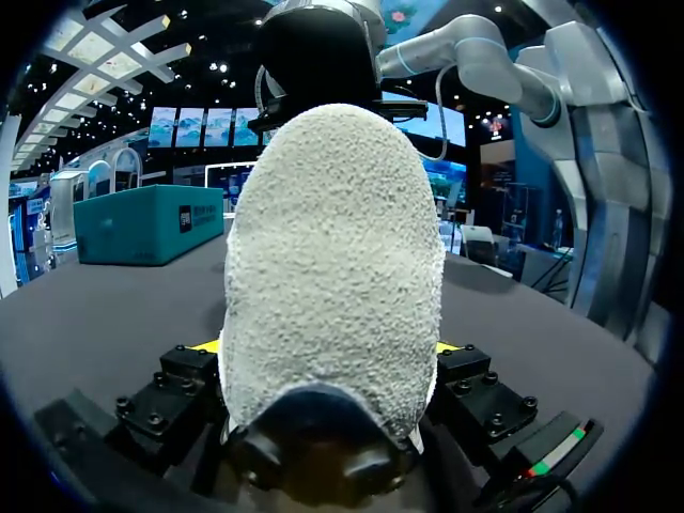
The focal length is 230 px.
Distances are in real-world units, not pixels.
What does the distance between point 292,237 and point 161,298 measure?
0.814 ft

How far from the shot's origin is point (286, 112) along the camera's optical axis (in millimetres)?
143

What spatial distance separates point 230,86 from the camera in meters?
3.51

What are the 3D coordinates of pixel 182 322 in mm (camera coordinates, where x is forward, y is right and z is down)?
(169, -141, 61)

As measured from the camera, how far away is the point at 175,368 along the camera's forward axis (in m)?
0.06

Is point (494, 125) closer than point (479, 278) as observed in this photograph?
No

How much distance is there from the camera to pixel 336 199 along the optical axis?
5.6cm

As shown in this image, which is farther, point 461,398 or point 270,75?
point 270,75

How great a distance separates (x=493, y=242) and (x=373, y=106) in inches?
80.33

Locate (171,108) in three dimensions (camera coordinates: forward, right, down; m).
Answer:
(3.301, -3.715, -3.363)

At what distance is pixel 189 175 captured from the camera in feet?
13.39

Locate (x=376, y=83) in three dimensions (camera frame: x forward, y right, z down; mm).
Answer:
(121, 29, -118)

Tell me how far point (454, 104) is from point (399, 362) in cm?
537.2

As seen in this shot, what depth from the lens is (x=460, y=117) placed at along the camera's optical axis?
3.51 meters

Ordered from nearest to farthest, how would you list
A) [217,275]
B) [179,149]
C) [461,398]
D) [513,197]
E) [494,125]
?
[461,398]
[217,275]
[513,197]
[494,125]
[179,149]

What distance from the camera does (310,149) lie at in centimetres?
5.7

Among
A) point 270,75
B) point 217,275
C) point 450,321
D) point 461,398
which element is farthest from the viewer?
point 217,275

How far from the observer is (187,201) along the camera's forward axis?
393 mm

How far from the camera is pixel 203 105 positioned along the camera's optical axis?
140.88 inches

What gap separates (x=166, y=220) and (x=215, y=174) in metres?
4.92

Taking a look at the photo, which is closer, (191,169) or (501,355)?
(501,355)

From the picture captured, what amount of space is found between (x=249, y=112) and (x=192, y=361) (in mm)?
5522
